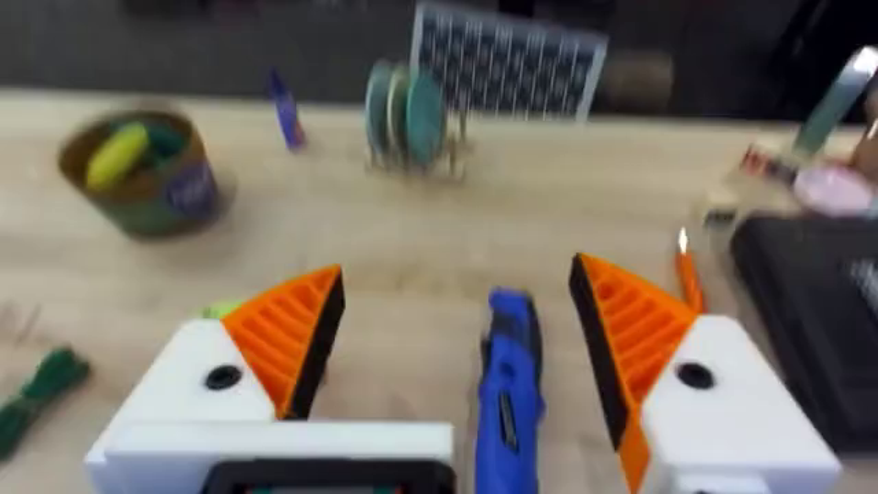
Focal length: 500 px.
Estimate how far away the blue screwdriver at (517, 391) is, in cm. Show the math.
True size ~ 5.3 cm
Edge pixels: (478, 389), (541, 393)
Apparent size = sqrt((541 - 478)**2 + (393 - 389)**2) = 63 px
Distance from the camera = focal length * true size / apparent size = 500 * 5.3 / 63 = 42.1 cm
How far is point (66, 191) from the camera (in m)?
0.63
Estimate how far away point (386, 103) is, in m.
0.58
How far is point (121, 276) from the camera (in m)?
0.54
